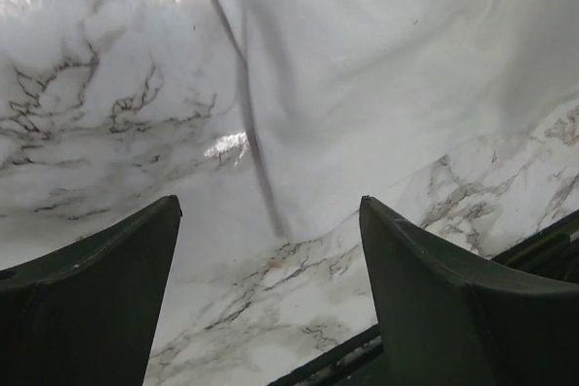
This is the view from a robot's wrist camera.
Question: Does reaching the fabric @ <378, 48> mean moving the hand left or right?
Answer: Right.

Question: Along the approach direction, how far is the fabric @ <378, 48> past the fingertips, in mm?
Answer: 119mm.

